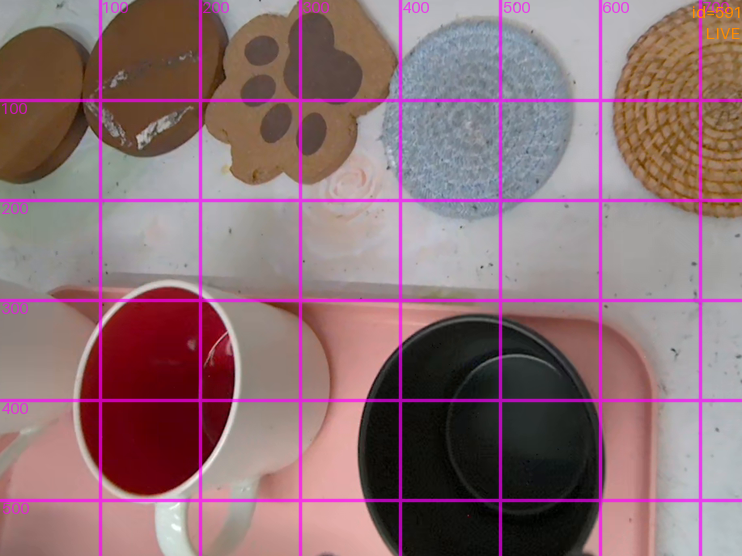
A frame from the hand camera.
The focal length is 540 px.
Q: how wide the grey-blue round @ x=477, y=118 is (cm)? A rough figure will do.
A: 11
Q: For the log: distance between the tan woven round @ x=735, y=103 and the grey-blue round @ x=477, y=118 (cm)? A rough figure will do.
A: 13
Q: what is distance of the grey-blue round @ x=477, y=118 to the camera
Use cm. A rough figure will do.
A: 29
